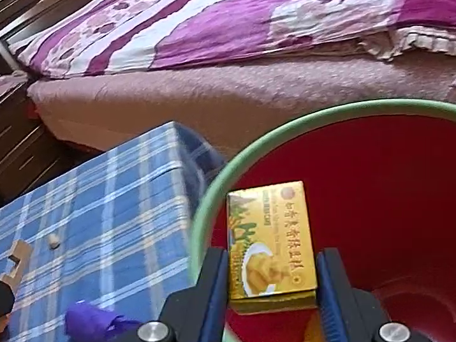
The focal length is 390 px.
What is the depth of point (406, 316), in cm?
40.0
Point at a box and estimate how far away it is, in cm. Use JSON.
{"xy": [267, 219], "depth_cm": 12.7}
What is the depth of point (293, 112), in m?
0.729
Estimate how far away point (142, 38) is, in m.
1.222
